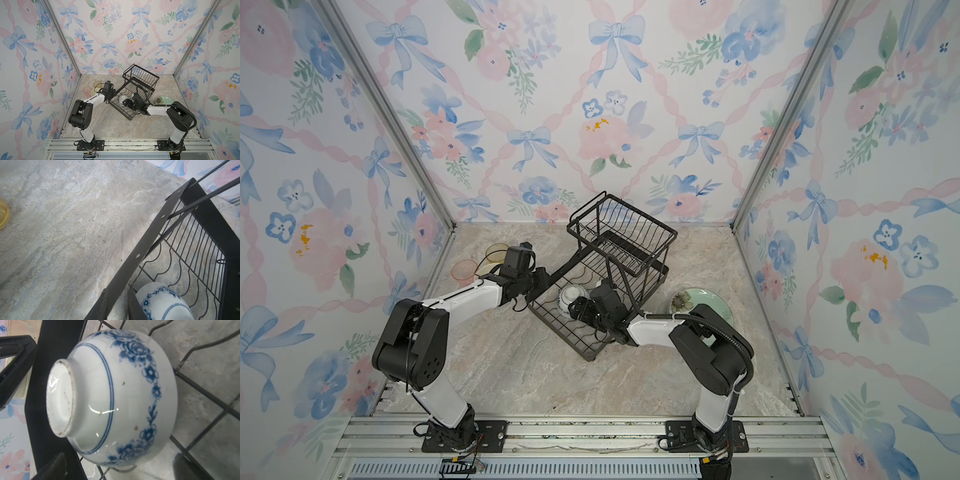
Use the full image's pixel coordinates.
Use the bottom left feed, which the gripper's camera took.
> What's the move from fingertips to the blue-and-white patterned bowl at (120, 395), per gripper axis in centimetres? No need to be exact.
right: 0 cm, up: 5 cm, forward: 0 cm
